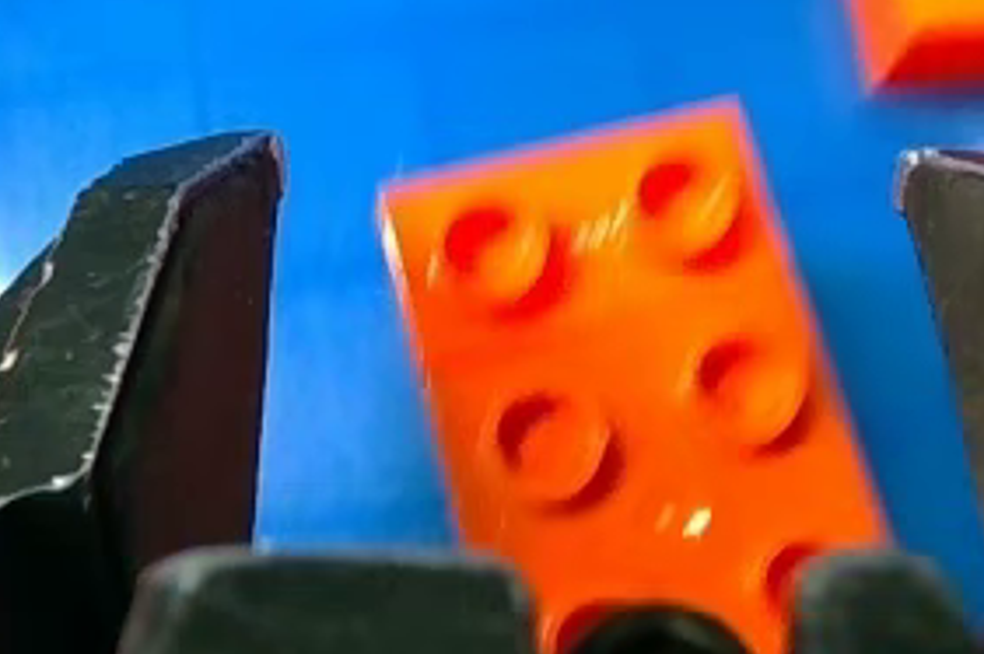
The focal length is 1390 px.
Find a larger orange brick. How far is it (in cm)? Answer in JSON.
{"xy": [621, 361], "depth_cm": 10.2}
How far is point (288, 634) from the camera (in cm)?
5.5
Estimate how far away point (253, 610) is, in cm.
5.5
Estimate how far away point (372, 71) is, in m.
0.143
